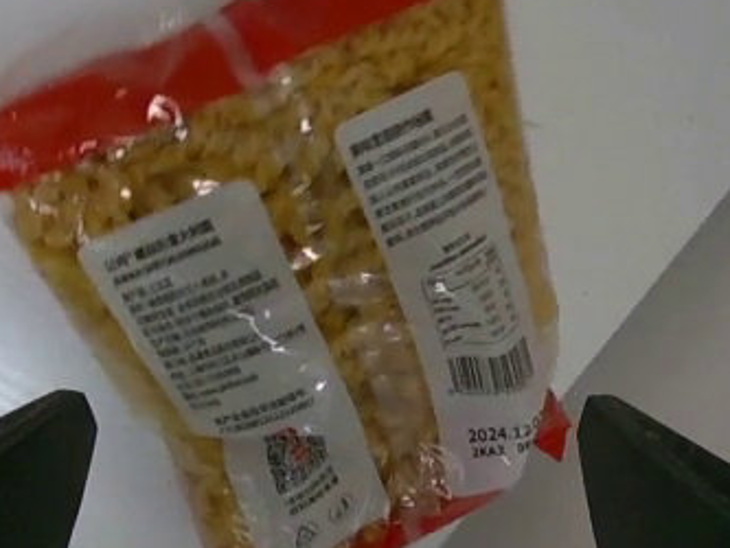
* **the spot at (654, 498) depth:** 0.108 metres
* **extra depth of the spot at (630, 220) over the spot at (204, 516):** 0.081 metres
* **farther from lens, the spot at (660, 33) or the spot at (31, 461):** the spot at (660, 33)
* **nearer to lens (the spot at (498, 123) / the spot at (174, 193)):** the spot at (174, 193)
